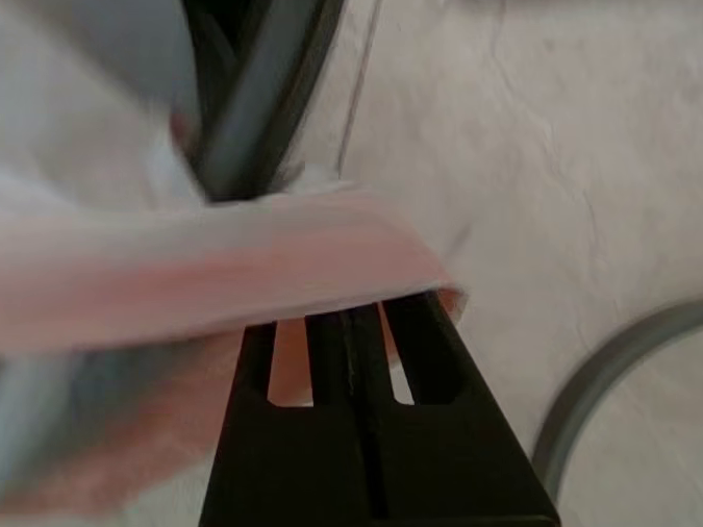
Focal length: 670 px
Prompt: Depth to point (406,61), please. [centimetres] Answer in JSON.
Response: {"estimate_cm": 36.8}

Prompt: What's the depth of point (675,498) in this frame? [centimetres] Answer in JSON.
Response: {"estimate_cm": 38.3}

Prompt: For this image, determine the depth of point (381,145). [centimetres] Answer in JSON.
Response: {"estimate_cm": 36.8}

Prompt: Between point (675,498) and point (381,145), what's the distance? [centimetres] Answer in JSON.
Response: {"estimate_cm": 24.3}

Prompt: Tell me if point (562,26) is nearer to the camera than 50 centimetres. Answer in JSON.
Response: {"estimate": true}

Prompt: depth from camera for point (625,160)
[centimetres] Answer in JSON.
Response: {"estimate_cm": 38.2}

